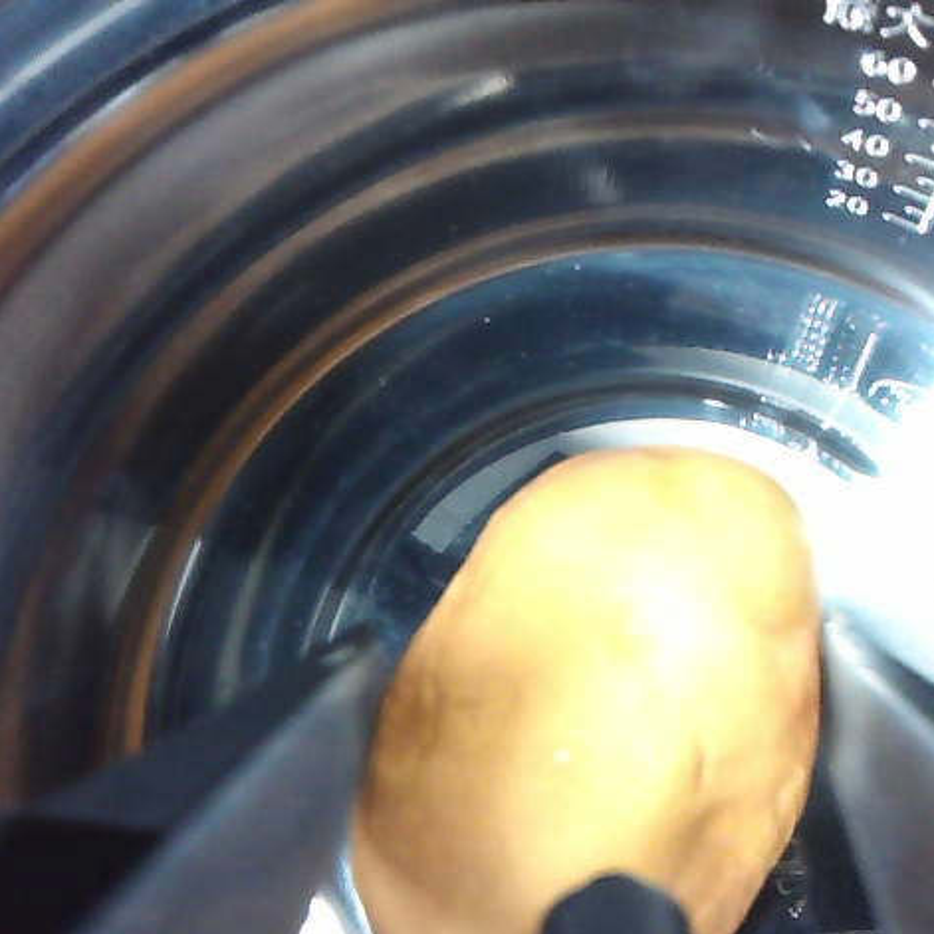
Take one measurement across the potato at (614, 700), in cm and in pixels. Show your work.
True size ≈ 5.6 cm
Opposite edges: (385, 700), (817, 700)
Size in pixels = 817 - 385 = 432 px
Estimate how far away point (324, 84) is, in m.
0.13
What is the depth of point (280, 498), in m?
0.17
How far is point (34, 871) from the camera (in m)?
0.06
